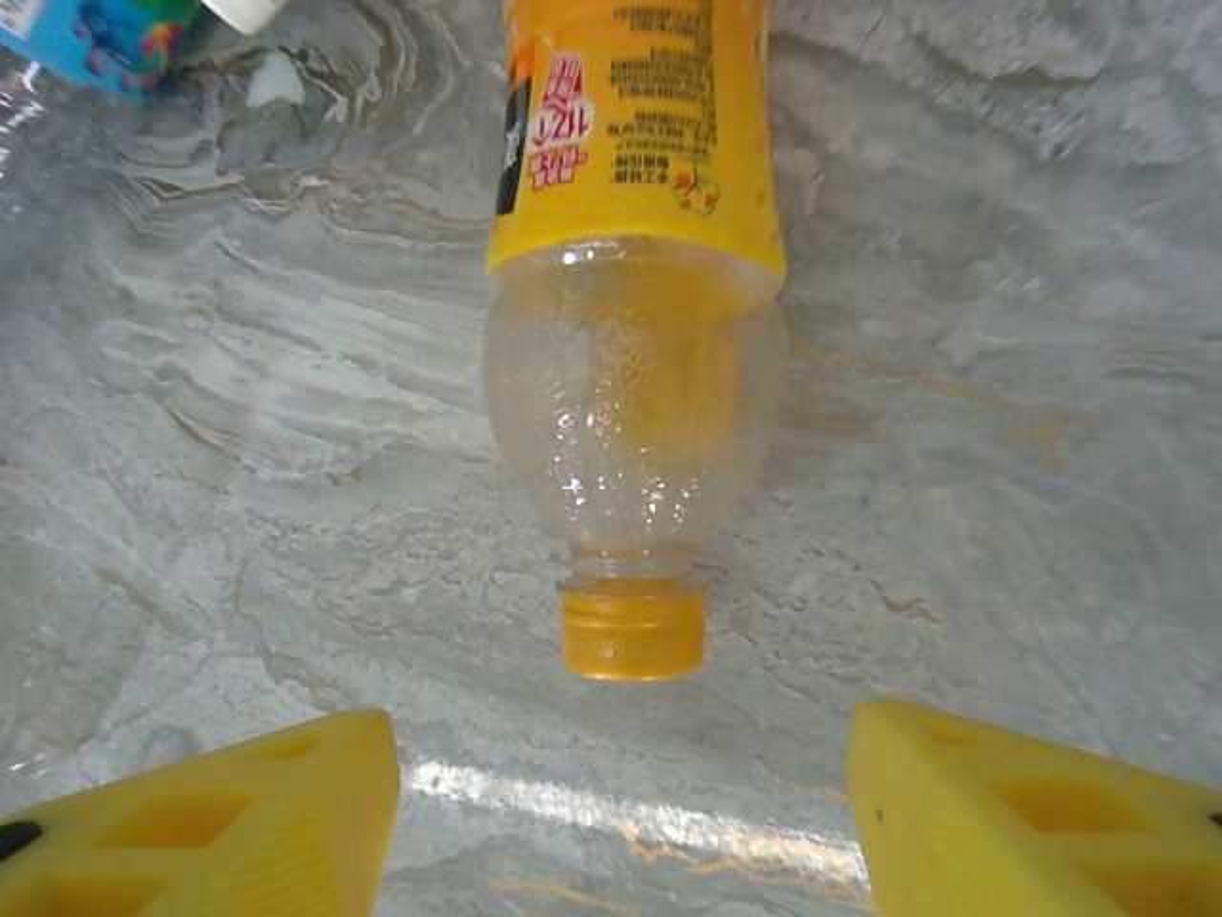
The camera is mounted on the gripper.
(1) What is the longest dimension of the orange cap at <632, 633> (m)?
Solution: Around 0.028 m long.
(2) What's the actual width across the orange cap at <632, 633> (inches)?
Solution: Something like 0.8 in.
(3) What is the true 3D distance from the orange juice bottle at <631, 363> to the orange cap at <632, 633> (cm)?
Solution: It's about 5.1 cm.
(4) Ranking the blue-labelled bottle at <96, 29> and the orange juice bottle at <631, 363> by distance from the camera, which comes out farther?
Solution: the blue-labelled bottle
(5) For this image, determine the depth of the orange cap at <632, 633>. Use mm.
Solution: That's 143 mm.
